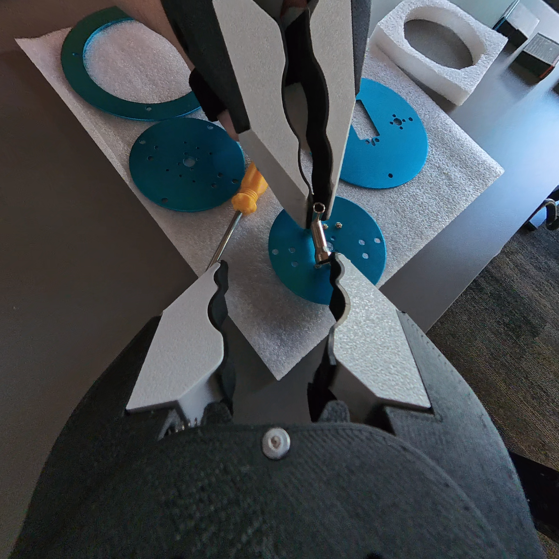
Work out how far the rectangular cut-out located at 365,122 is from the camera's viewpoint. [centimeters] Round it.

I'd estimate 21 cm.

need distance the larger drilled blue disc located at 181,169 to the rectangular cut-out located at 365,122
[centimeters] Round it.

Somewhere around 17 cm.

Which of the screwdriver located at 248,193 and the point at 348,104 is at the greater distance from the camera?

The screwdriver located at 248,193 is further.

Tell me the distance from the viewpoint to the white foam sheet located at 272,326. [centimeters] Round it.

I'd estimate 15 cm.

